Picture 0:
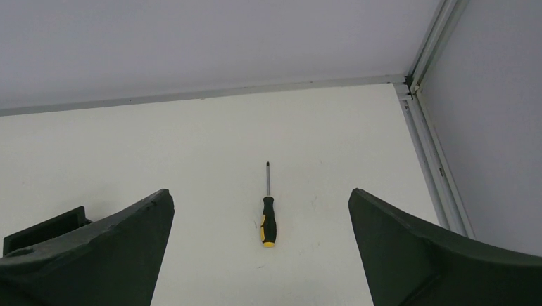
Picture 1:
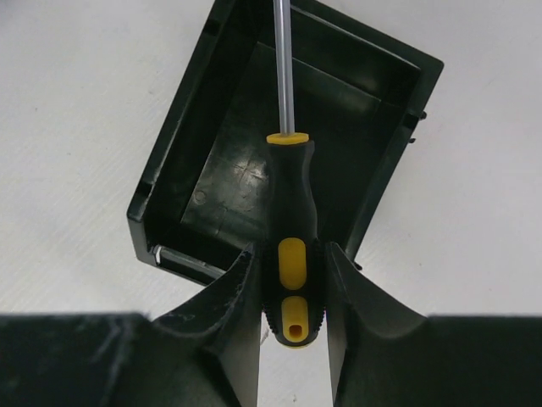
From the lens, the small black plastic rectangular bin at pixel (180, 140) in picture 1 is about 20 centimetres away.
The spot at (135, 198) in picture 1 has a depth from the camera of 20 centimetres.
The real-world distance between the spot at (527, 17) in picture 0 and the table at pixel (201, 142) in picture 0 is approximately 52 centimetres.
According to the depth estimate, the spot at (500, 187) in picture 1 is 26 centimetres from the camera.
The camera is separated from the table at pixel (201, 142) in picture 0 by 59 centimetres.
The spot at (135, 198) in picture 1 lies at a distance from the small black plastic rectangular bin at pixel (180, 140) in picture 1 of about 4 centimetres.
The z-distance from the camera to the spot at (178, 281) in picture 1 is 28 centimetres.
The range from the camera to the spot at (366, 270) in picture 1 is 27 centimetres.
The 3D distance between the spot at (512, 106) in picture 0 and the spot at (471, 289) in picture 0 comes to 46 centimetres.
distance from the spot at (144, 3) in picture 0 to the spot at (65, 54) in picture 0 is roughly 20 centimetres
